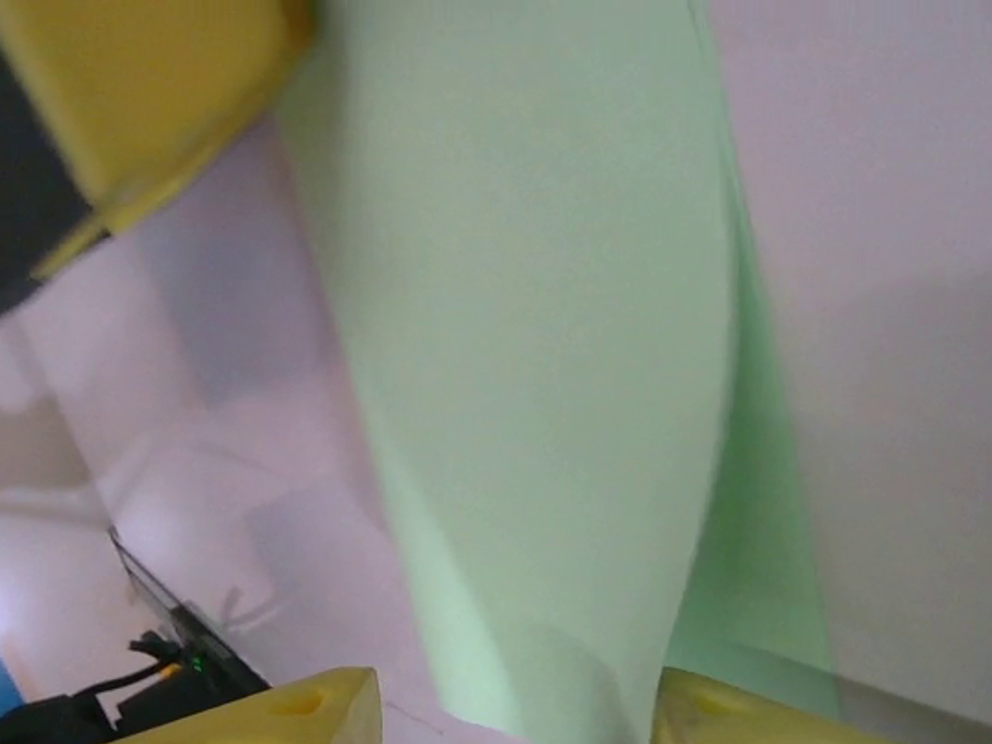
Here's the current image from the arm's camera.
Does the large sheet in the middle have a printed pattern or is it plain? Plain, no printed pattern
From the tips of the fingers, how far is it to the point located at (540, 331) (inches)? 2.1
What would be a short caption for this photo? Robot gripper at a folded green sheet
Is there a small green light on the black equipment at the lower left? Yes, a small green light is glowing on the black equipment.
